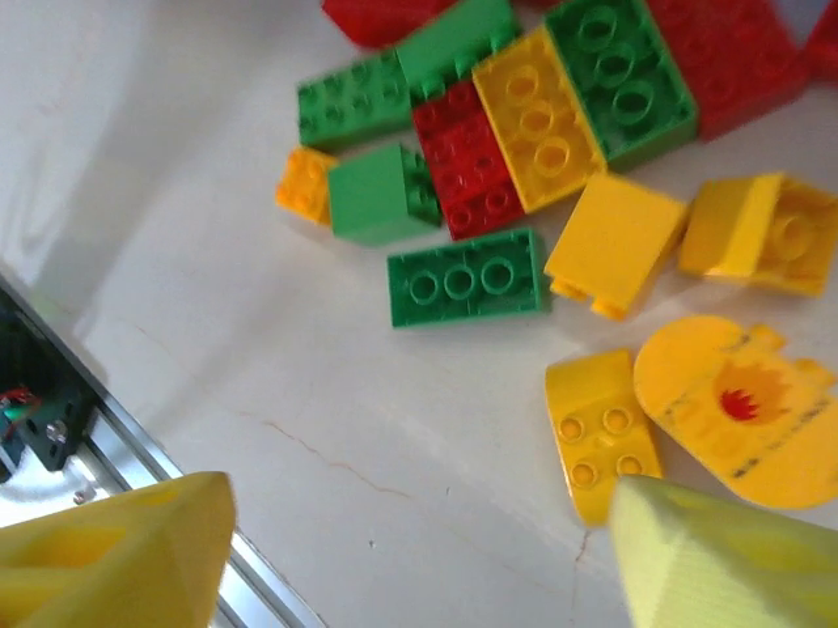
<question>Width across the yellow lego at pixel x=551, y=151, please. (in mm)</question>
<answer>The yellow lego at pixel x=551, y=151: about 32 mm.</answer>
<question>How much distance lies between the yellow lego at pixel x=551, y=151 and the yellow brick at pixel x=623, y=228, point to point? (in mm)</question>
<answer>Looks like 44 mm.</answer>
